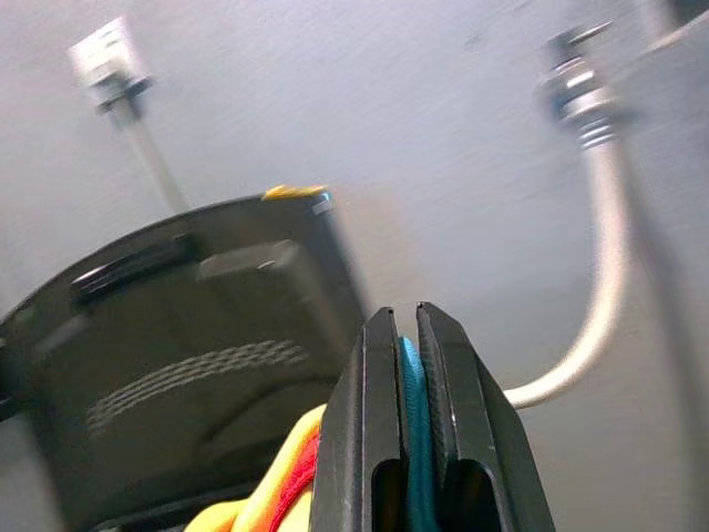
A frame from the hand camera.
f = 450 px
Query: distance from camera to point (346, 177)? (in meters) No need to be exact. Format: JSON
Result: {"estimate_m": 0.53}
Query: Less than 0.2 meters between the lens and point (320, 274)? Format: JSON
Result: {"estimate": false}
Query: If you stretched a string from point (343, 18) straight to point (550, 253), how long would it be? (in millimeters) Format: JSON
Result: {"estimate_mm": 357}
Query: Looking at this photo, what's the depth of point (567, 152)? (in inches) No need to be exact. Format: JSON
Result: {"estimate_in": 18}
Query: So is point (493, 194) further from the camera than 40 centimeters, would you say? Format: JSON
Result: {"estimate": true}
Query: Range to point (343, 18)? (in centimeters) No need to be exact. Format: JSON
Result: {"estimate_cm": 52}
